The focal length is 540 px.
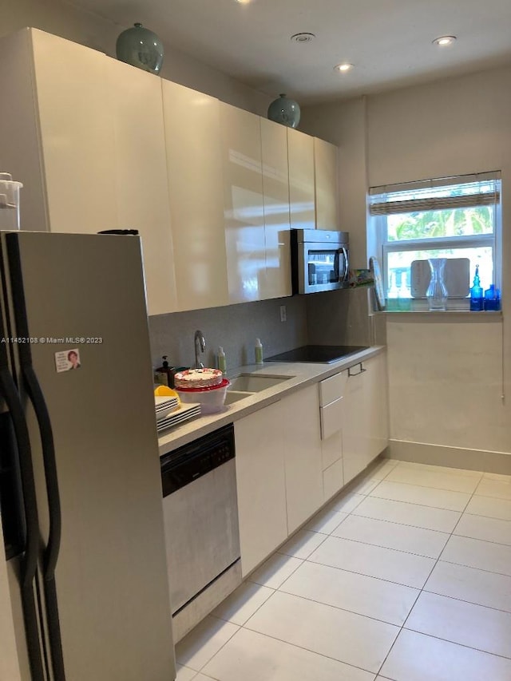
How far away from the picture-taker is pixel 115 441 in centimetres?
162

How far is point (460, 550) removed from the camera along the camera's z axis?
108 inches

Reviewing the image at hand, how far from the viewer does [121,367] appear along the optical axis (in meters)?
1.63

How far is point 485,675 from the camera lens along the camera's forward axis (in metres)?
1.91

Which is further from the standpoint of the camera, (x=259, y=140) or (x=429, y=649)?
(x=259, y=140)

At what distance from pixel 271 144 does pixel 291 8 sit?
0.72m

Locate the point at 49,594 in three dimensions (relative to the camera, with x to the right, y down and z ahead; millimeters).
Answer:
(-545, 671, 1430)

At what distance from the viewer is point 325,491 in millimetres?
3088

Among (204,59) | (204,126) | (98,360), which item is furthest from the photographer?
(204,59)

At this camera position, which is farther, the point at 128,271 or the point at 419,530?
the point at 419,530

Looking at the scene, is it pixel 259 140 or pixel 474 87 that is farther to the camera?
pixel 474 87

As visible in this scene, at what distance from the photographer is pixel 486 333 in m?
3.60

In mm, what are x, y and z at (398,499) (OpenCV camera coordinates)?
(890, 992, 3379)

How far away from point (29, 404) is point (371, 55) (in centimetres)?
269

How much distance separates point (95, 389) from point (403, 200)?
9.62 ft

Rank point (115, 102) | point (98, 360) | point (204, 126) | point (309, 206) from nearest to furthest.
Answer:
1. point (98, 360)
2. point (115, 102)
3. point (204, 126)
4. point (309, 206)

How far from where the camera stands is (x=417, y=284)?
384 cm

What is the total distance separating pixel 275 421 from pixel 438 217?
6.79ft

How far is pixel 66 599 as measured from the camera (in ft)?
4.87

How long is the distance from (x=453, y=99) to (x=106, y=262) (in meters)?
2.89

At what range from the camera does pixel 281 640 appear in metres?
2.16

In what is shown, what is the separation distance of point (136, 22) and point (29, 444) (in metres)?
2.01

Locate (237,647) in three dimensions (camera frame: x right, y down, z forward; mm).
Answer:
(-71, 1210, 2135)
